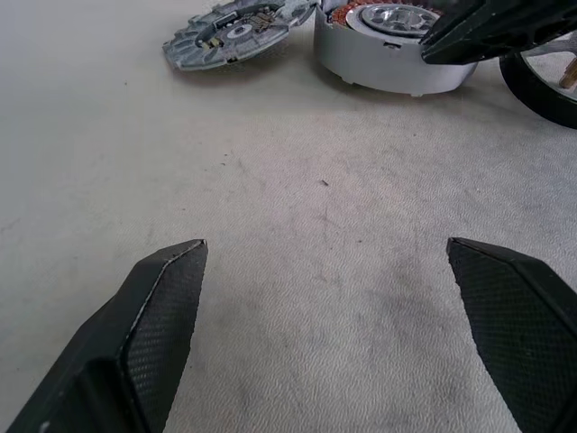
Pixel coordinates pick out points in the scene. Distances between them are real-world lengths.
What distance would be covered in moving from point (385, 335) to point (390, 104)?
11.6 centimetres

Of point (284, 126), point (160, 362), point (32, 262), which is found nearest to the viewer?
point (160, 362)

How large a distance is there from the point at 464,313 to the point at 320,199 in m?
0.058

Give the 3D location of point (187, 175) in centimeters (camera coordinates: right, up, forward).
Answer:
(-3.8, 1.6, 13.3)

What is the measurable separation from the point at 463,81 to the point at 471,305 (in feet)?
0.436

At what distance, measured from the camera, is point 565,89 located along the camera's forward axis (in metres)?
0.180

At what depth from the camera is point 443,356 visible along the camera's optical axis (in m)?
0.091

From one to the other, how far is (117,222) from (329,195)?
7.4 centimetres

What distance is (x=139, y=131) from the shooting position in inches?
5.85

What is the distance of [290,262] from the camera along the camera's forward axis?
111 mm

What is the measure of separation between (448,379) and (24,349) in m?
0.108

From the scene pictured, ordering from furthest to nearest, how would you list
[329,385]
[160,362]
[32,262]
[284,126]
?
1. [284,126]
2. [32,262]
3. [329,385]
4. [160,362]

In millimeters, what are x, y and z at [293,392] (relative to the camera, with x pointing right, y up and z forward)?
(1, -43, 86)

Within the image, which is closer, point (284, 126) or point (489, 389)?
point (489, 389)

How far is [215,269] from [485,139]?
5.05 inches

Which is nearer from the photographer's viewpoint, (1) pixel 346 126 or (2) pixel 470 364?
(2) pixel 470 364

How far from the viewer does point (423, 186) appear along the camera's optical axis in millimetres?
135

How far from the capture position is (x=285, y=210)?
0.404ft

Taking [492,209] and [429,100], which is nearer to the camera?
[492,209]

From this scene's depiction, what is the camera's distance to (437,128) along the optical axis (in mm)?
158

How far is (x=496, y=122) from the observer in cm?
16.2

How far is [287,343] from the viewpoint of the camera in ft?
0.309

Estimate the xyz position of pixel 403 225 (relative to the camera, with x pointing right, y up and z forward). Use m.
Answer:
(0.039, -0.002, 0.121)
